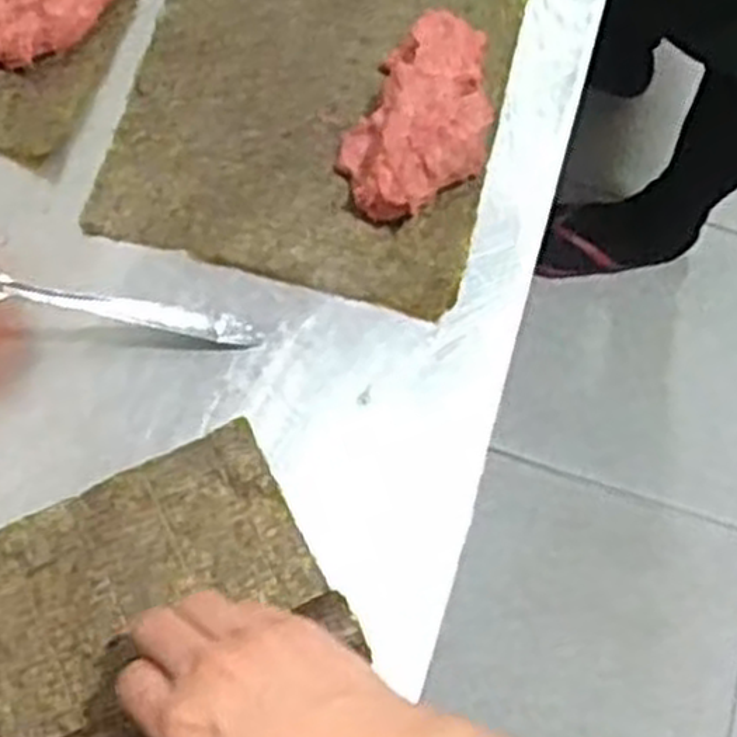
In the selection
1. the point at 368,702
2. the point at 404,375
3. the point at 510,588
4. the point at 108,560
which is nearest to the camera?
the point at 368,702

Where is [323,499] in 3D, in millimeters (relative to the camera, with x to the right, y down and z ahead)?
(-20, 59, 492)

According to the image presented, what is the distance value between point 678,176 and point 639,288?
0.156m

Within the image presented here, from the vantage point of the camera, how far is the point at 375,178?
0.526 metres

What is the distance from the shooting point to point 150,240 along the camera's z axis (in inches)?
20.62

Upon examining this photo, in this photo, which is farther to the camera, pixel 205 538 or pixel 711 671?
pixel 711 671

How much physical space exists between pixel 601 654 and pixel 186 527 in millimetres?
873

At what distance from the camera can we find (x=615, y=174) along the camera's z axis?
4.741 feet

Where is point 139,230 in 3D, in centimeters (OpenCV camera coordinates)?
(-11.2, -6.8, 52.6)

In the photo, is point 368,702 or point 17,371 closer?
point 368,702

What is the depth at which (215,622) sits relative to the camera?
40.4 cm

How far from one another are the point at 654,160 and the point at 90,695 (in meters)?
1.093

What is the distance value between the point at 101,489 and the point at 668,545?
3.249 feet

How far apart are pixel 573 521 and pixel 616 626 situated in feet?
0.414

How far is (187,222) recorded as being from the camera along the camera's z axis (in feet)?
1.740

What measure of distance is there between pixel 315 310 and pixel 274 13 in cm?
17.6

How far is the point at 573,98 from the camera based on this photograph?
0.577 metres

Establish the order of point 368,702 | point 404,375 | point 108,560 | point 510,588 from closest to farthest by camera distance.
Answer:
point 368,702 → point 108,560 → point 404,375 → point 510,588

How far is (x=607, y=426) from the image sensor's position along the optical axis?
53.78 inches

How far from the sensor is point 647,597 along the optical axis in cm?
129.9

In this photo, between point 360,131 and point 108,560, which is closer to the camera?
point 108,560

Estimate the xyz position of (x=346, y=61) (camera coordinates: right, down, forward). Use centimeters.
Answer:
(-1.2, -16.3, 57.4)

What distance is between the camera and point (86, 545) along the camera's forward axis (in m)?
0.470
